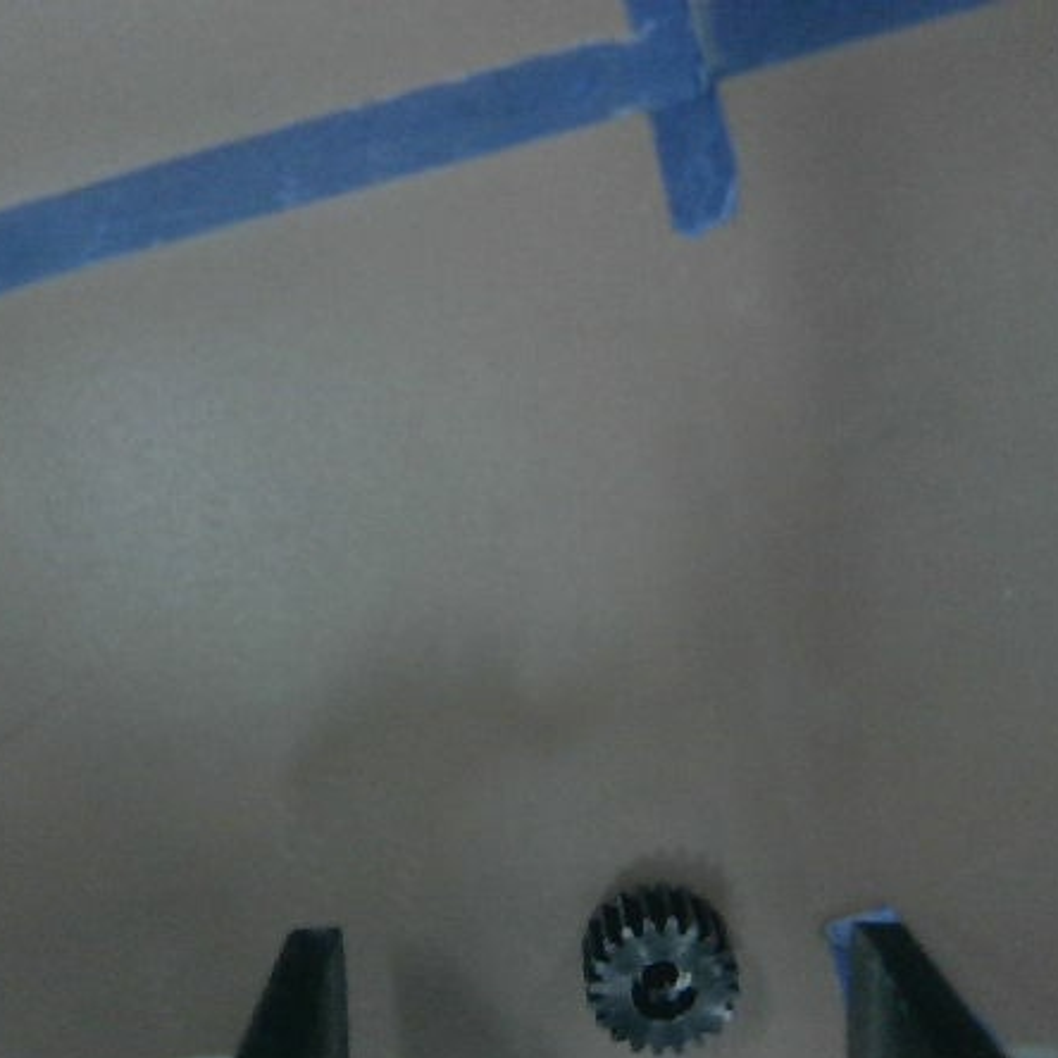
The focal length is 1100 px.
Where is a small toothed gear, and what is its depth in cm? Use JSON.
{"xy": [661, 971], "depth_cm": 16.1}
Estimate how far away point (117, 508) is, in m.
0.15
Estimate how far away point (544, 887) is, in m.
0.16
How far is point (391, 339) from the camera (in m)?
0.15
